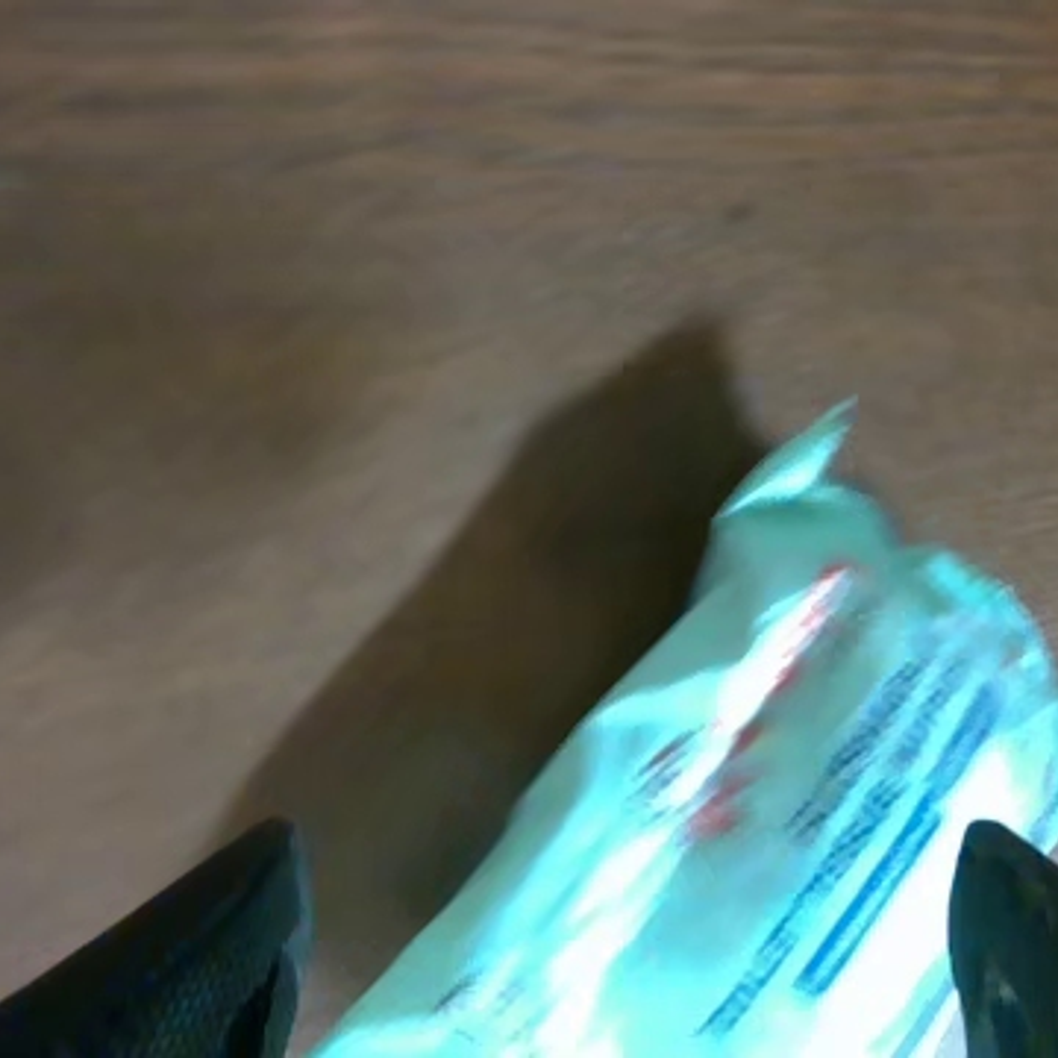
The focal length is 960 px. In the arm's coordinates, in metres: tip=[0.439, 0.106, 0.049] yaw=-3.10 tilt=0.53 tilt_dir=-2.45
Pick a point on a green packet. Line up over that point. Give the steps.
Green packet: pixel (697, 912)
Where the gripper would land: (458, 713)
Offset right in the image ≈ 0.019 m
Offset up in the image ≈ -0.017 m
Image right, in the arm's axes = (cos(yaw), sin(yaw)) = (cos(-3.10), sin(-3.10)) = (-0.999, -0.042)
Image up, in the arm's axes = (-sin(yaw), cos(yaw)) = (0.042, -0.999)
Move = offset right · image right + offset up · image up = 0.019 · (-0.999, -0.042) + (-0.017) · (0.042, -0.999) = (-0.020, 0.016) m
New position = tip + move = (0.439, 0.106) + (-0.020, 0.016) = (0.419, 0.122) m
Distance to move = √((-0.020)² + 0.016²) = 0.026 m
Already lined up (within 0.02 m)? 0.026 ≥ 0.02, so no
